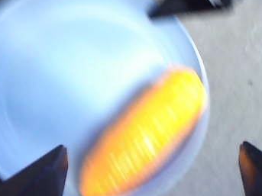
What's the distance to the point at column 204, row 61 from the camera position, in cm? Maybe 42.0 centimeters.
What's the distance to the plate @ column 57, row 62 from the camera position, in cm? Maybe 32.0 centimeters.
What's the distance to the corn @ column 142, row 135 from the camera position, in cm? Maybe 31.1 centimeters.
